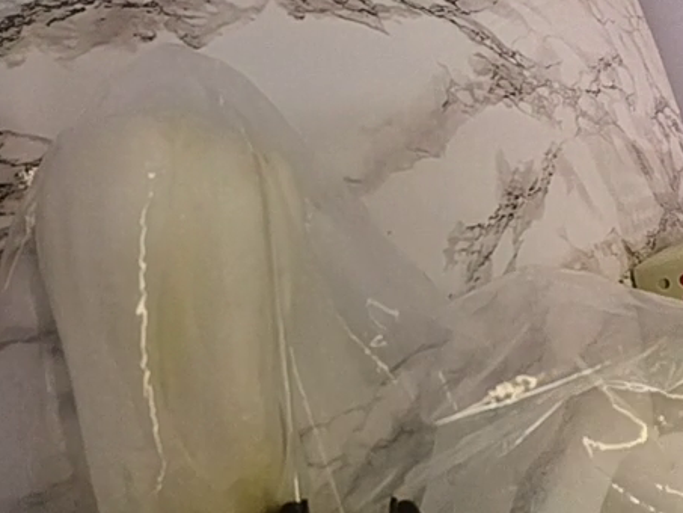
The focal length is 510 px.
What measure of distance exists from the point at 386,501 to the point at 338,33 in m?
0.17

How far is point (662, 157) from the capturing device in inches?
15.94

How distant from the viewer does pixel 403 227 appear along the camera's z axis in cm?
18.5

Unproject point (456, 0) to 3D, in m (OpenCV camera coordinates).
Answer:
(0.060, -0.134, 0.239)

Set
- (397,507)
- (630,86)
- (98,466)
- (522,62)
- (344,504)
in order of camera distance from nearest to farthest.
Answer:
(397,507) < (98,466) < (344,504) < (522,62) < (630,86)

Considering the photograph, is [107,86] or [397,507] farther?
[107,86]

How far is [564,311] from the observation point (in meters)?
0.23

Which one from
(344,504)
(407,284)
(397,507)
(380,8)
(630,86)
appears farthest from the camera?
(630,86)

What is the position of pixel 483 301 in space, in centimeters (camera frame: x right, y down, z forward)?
(5.9, 1.8, 20.5)

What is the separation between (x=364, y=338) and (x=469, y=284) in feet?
0.19

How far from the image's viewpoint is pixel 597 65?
0.34 meters

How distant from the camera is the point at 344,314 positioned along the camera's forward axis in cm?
16.3

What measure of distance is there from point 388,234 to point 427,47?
97mm

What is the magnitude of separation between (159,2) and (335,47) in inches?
2.71

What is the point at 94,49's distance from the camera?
0.13 m

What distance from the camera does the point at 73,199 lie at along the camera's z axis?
4.55 inches

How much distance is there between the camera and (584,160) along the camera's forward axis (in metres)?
0.29

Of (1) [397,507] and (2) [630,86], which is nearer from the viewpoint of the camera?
(1) [397,507]

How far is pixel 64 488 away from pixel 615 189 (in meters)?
0.35

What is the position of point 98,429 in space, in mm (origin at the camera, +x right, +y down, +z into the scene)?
(-60, 42, 111)

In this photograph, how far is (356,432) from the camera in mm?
157

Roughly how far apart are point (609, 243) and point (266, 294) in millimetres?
241

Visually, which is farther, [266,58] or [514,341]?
[514,341]
